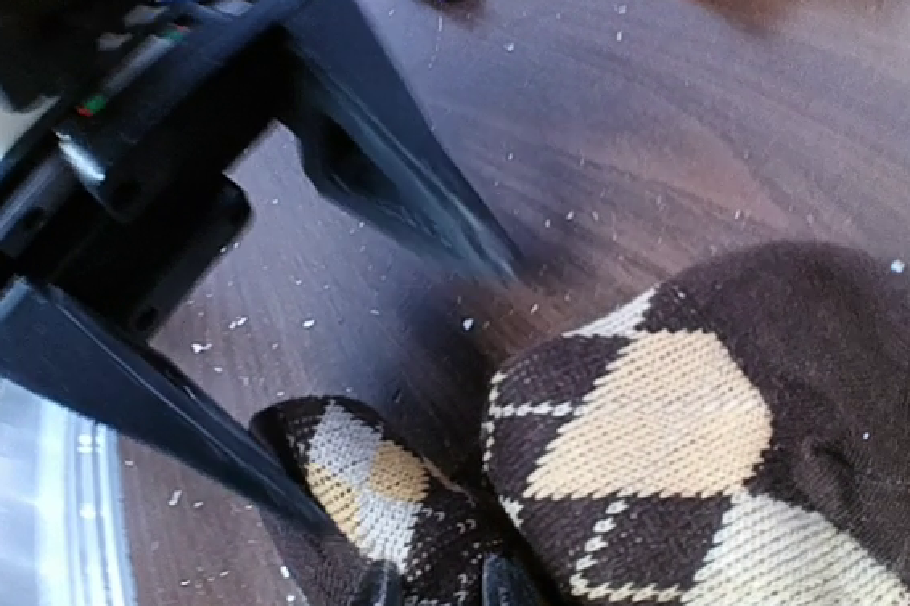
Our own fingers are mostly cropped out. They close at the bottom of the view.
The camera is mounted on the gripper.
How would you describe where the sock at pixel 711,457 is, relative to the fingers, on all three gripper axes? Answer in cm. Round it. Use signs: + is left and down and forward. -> (-4, -3, 0)
